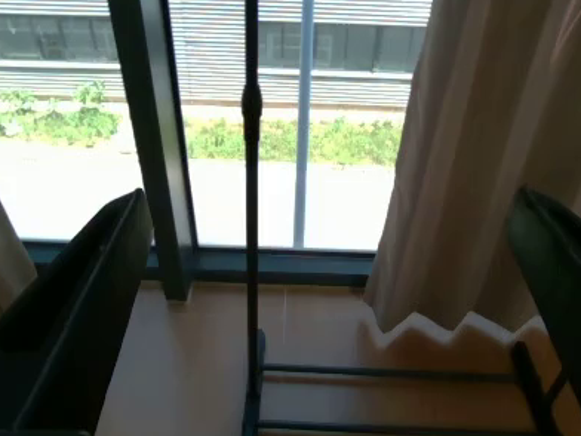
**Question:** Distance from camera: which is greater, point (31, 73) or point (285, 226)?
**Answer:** point (285, 226)

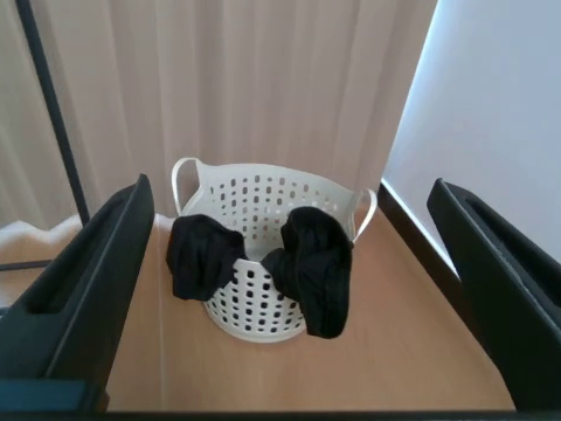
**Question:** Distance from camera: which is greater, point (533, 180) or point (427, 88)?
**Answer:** point (427, 88)

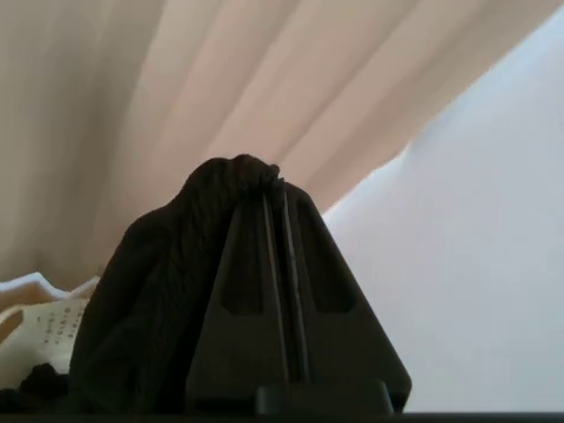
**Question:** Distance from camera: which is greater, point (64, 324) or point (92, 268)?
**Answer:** point (92, 268)

